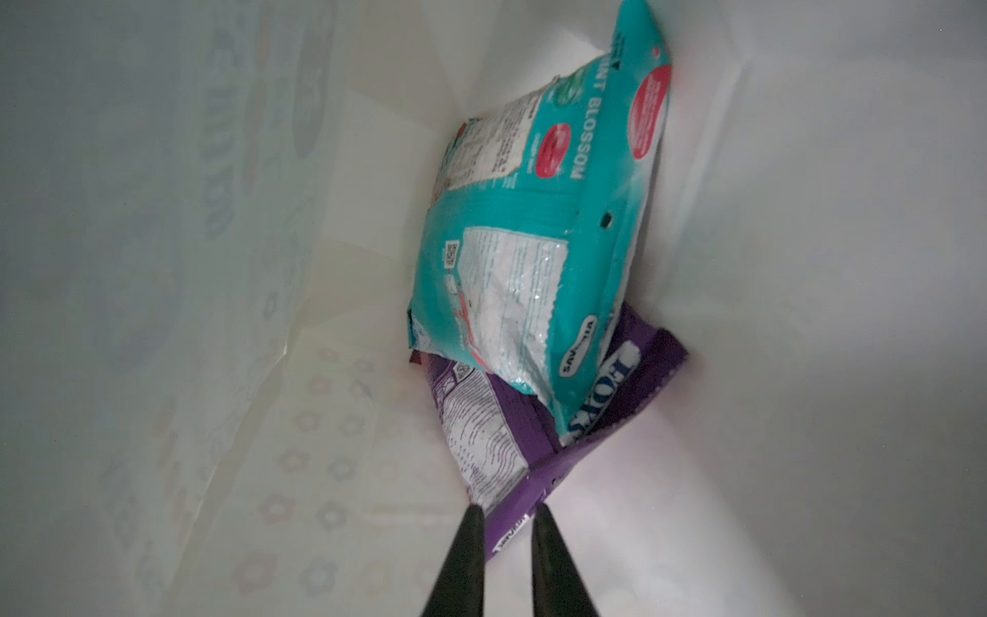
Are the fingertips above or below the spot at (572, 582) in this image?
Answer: above
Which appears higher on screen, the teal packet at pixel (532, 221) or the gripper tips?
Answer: the teal packet at pixel (532, 221)
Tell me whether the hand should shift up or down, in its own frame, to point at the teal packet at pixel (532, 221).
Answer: up
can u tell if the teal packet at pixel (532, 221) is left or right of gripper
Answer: right
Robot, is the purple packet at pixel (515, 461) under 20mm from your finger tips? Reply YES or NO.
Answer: NO
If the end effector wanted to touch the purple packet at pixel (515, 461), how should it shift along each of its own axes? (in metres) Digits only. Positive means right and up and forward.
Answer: (0.008, -0.029, 0.046)
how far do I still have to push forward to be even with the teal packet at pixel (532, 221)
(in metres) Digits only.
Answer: 0.063
